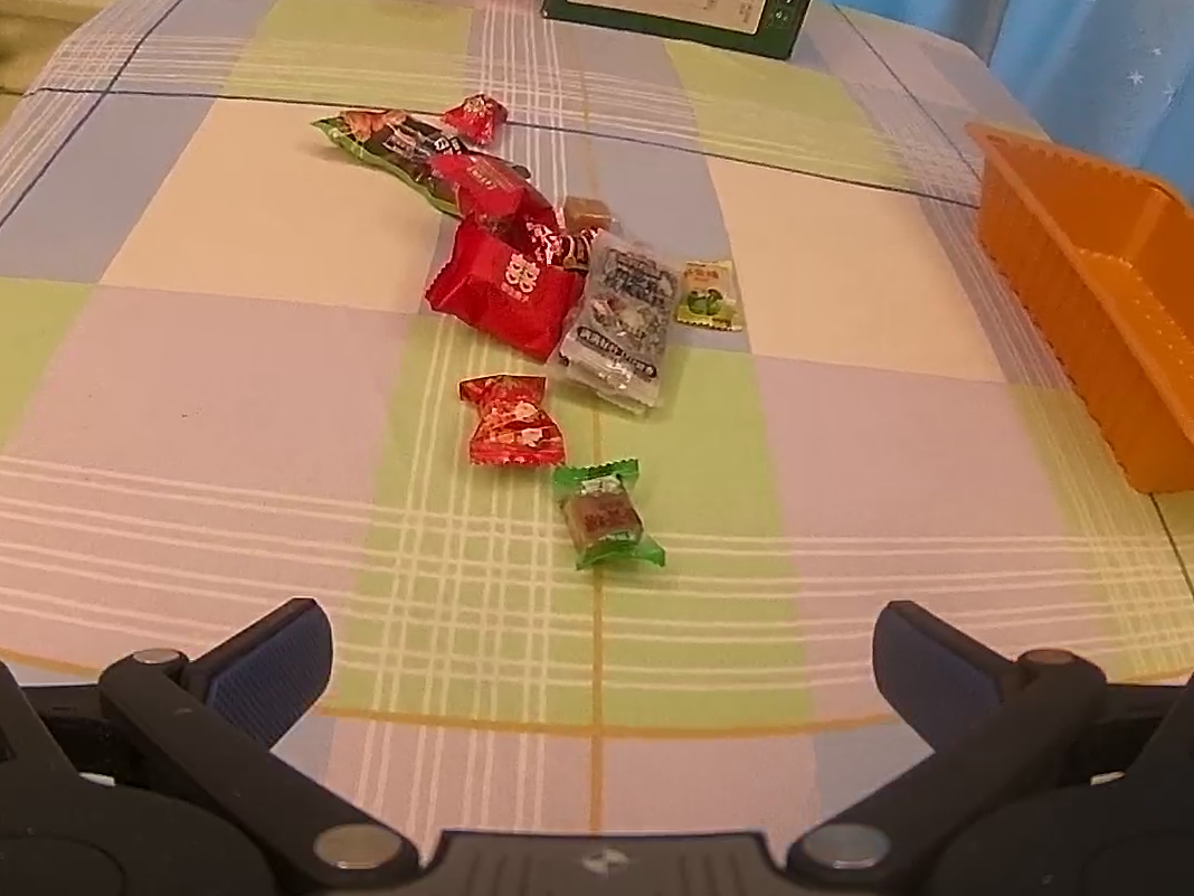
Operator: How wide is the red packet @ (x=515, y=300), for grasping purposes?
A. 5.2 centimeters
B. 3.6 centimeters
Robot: B. 3.6 centimeters
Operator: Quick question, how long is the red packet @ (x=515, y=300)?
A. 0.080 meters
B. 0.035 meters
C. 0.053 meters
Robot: C. 0.053 meters
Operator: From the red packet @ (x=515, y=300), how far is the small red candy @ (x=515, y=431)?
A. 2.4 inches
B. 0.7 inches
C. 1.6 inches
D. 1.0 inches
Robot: A. 2.4 inches
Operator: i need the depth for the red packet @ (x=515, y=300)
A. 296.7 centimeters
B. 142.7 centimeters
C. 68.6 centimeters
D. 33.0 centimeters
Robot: D. 33.0 centimeters
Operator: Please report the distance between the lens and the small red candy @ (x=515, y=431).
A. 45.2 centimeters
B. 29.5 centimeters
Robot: B. 29.5 centimeters
